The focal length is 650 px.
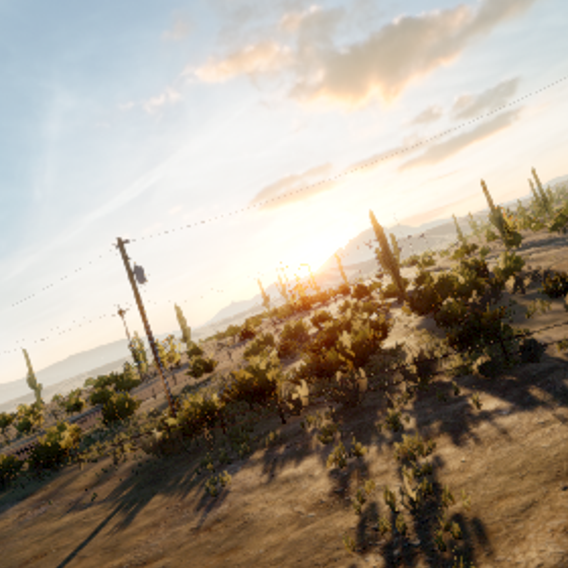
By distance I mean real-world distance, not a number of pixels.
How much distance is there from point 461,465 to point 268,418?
41.5ft

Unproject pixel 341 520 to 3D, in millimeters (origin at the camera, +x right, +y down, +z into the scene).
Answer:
(1057, 4168, 12069)

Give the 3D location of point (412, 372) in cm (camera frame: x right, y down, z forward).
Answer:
(449, 298, 2278)

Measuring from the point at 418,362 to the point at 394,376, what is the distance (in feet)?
13.2

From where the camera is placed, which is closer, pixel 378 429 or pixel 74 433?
pixel 378 429

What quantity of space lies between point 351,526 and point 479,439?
3.67 meters

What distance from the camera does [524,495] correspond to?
1027cm

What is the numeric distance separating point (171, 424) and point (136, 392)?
3687 cm

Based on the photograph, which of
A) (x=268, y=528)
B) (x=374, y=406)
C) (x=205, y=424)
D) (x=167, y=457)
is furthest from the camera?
(x=205, y=424)

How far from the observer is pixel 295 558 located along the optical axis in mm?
11127

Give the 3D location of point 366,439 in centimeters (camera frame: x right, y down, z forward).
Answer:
(211, 387, 1688)

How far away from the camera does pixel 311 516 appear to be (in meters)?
12.9

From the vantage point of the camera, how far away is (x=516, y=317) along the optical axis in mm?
27162

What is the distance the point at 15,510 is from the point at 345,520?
16542 mm

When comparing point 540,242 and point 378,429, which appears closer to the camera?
point 378,429

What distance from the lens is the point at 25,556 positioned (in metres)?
17.3

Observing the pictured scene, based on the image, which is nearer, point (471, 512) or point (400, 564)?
point (400, 564)

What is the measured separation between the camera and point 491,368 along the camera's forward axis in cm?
1805

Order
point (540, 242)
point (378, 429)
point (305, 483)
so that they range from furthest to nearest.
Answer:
point (540, 242)
point (378, 429)
point (305, 483)

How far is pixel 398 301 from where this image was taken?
5627 centimetres

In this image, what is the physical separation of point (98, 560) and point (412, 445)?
730cm

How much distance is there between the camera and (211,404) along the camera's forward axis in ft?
85.6

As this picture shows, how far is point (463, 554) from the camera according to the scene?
912 centimetres
